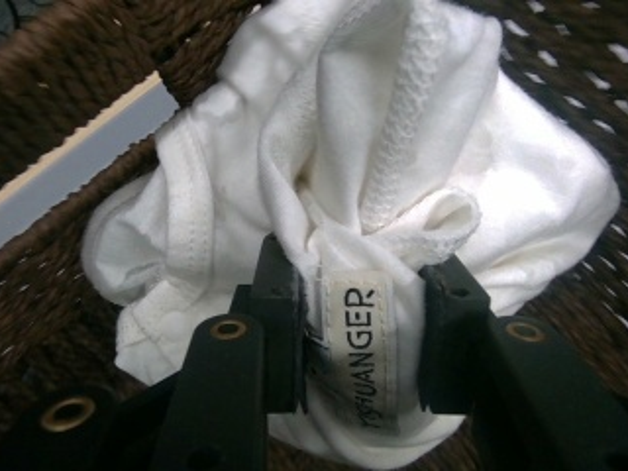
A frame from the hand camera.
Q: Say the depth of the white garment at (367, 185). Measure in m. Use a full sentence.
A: The white garment at (367, 185) lies at roughly 0.088m from the camera.
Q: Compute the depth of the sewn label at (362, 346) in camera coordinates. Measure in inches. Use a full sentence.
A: The sewn label at (362, 346) appears at a camera distance of 3.4in.
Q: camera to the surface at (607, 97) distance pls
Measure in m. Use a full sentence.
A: From the viewpoint of this photo, the surface at (607, 97) is 0.110m away.
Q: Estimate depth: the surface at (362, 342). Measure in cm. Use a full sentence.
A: The surface at (362, 342) lies at roughly 8.7cm from the camera.
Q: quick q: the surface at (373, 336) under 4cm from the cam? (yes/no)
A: no
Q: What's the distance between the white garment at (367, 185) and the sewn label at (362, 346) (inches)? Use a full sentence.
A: The straight-line distance between the white garment at (367, 185) and the sewn label at (362, 346) is 1.3in.
